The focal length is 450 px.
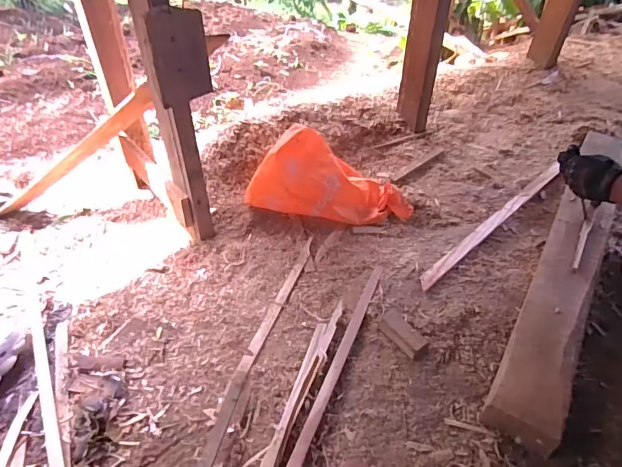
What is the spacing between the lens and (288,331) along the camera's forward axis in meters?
0.99

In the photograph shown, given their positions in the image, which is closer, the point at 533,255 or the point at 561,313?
the point at 561,313

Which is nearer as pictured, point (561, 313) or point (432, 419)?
point (432, 419)

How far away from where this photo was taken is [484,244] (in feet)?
3.86

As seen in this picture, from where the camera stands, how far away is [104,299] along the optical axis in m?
1.12

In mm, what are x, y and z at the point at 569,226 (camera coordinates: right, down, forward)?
(649, -18, 1123)

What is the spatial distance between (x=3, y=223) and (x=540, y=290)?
1.95 metres

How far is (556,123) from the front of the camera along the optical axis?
1.66 m

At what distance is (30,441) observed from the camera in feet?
2.65

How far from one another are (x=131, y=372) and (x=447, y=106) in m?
1.47

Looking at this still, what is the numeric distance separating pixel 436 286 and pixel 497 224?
316 millimetres

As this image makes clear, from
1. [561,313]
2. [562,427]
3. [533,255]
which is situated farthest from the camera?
[533,255]

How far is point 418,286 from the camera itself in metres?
1.07

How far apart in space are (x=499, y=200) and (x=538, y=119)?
57.5 cm

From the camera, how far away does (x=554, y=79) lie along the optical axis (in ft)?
6.21

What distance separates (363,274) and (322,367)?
0.947 feet

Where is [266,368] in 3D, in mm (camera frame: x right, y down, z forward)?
(-90, 276, 915)

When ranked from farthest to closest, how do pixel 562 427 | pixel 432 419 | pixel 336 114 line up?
pixel 336 114 → pixel 432 419 → pixel 562 427

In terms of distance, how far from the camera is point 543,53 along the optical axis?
190.9cm

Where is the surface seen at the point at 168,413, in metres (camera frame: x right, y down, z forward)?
(-0.269, 0.340, 0.845)

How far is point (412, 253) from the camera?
117.9cm

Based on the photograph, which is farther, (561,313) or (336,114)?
(336,114)

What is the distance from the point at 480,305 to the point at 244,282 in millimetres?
559
